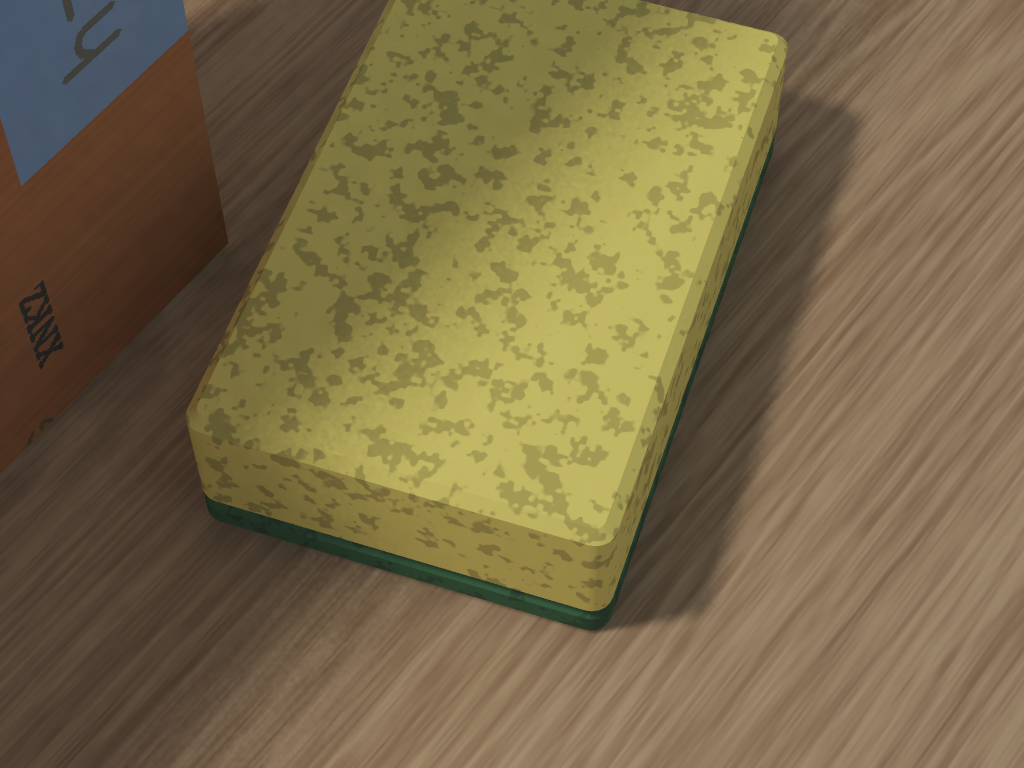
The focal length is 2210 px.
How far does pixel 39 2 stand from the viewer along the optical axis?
328 mm

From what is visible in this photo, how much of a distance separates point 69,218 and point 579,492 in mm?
96

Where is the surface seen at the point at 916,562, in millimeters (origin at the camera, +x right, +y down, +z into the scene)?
(69, 31, 379)

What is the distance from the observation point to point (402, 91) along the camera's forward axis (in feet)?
1.296

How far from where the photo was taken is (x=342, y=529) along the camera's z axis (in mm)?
370

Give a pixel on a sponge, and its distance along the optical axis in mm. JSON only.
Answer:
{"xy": [494, 295], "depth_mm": 370}

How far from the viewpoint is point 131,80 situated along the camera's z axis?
0.360 meters

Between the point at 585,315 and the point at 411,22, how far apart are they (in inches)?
2.85

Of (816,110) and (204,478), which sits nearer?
(204,478)

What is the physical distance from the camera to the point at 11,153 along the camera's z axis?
0.342 metres

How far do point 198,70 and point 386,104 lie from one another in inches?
2.49

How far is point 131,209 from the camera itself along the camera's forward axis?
0.380m

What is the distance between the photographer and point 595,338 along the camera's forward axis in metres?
0.366

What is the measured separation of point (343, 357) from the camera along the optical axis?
364 millimetres

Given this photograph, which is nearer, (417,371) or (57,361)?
(417,371)

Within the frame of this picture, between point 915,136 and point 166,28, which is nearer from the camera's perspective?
point 166,28

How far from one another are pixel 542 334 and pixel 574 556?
39mm

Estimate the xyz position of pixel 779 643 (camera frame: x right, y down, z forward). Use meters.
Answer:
(0.045, 0.044, 0.370)
